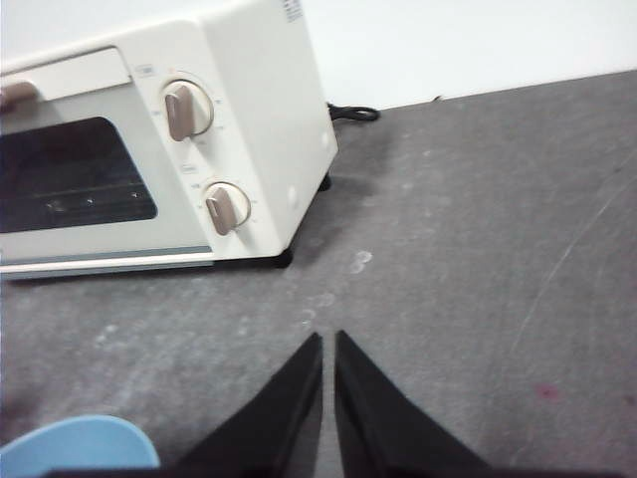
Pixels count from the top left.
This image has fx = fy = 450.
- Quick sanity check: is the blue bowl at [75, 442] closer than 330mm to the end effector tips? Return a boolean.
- True
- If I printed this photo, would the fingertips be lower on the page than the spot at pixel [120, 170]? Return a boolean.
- True
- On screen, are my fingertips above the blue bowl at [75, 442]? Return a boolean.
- True
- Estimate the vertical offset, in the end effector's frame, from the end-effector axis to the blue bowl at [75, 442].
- 101mm down
